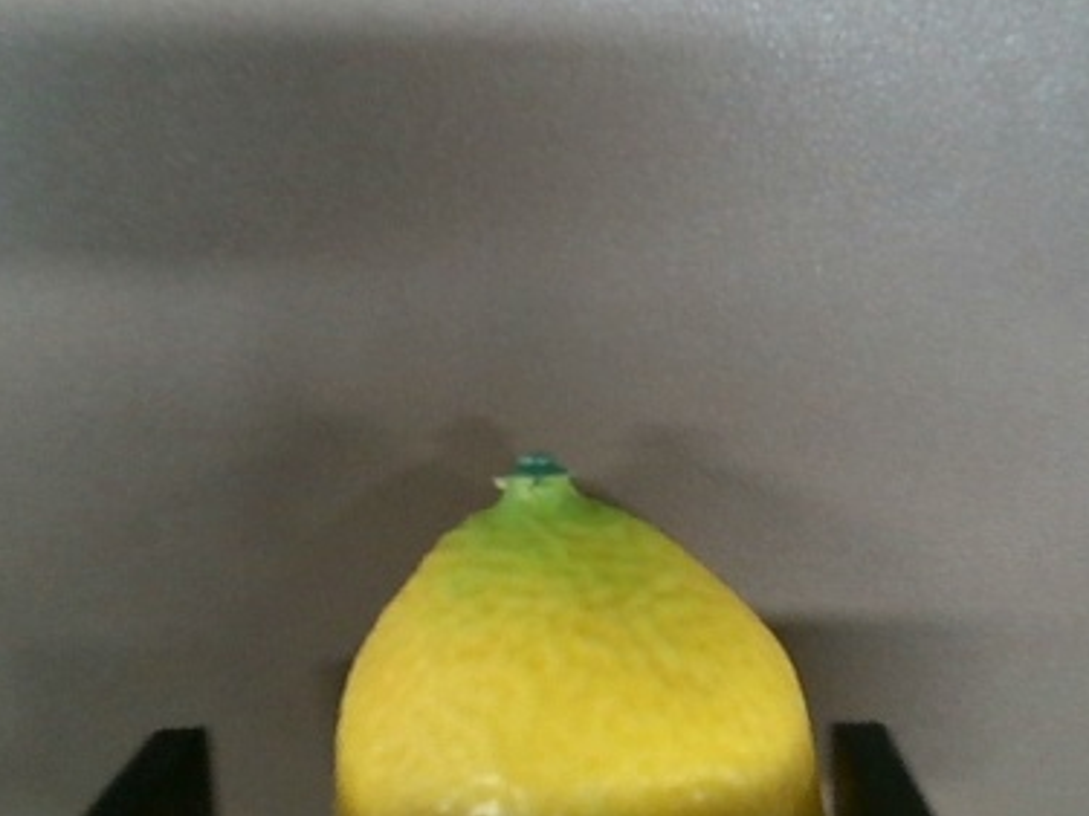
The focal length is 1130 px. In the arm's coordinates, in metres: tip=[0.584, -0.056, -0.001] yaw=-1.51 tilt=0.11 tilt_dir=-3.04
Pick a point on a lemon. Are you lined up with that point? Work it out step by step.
Lemon: pixel (580, 797)
Spot straight below the gripper: (525, 732)
Gap right in the picture ≈ 0.009 m
Gap up in the picture ≈ 0.028 m, after correcting for the viewing angle (in raw pixels, the point is below the landing spot)
Picture right, in the arm's axes = (cos(yaw), sin(yaw)) = (cos(-1.51), sin(-1.51)) = (0.061, -0.998)
Picture up, in the arm's axes = (-sin(yaw), cos(yaw)) = (0.998, 0.061)
Move = gap right × picture right + gap up × picture up = 0.009 × (0.061, -0.998) + 0.028 × (0.998, 0.061) = (0.028, -0.007) m
Target = tip + move = (0.584, -0.056) + (0.028, -0.007) = (0.612, -0.063) m
Length of the move = √(0.028² + (-0.007)²) = 0.029 m
Lined up (within 0.02 m)? 0.029 ≥ 0.02, so no
